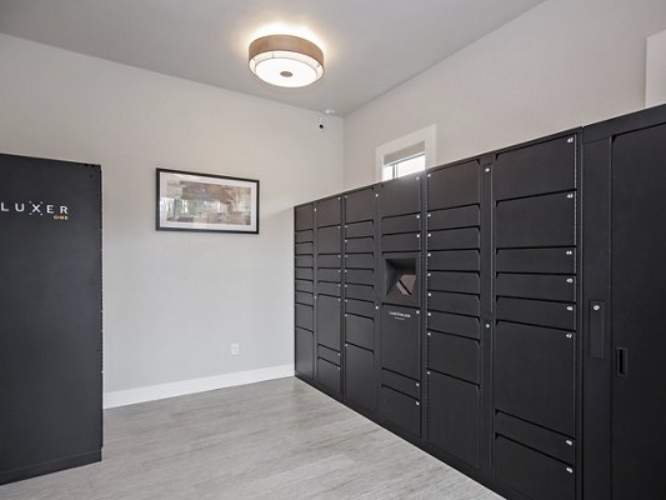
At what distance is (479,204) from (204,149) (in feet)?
9.11

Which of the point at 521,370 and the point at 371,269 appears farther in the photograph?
the point at 371,269

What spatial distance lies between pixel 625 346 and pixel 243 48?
3178 millimetres

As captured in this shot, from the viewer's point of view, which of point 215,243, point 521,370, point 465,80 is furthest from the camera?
point 215,243

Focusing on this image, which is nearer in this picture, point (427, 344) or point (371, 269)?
point (427, 344)

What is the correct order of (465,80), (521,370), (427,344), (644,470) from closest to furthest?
(644,470)
(521,370)
(427,344)
(465,80)

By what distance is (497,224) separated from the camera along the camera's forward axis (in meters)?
2.06

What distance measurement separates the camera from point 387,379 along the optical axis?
114 inches

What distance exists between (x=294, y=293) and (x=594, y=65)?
3.31m

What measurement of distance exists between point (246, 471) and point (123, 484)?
2.27ft

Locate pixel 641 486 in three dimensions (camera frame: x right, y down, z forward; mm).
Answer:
(1227, 941, 1482)

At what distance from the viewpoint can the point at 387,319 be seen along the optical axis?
9.61 feet

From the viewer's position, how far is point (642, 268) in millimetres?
1495

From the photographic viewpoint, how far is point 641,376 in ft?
4.88

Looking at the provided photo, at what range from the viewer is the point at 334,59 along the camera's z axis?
3.24 meters

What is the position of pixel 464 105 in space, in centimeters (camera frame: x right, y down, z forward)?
(105, -115, 304)

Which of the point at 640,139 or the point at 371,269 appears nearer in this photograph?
the point at 640,139

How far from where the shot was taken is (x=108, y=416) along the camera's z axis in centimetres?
327

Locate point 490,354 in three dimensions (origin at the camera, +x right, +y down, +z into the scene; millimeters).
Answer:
(871, 575, 2096)

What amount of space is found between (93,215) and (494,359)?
8.46 feet

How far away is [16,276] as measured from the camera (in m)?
2.34

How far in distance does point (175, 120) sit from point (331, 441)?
3.13m

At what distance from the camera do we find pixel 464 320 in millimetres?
2262
